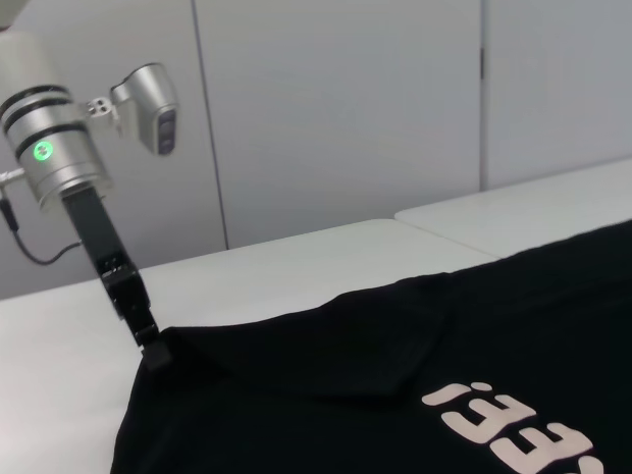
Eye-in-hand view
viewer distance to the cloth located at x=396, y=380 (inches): 17.5
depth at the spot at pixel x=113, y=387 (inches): 19.1
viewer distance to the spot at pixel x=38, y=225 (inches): 32.3
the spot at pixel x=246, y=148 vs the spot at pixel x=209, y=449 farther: spot at pixel x=246, y=148
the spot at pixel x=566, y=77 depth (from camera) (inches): 38.3
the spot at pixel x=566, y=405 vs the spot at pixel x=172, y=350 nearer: spot at pixel x=566, y=405
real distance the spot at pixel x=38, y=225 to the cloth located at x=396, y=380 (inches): 22.7
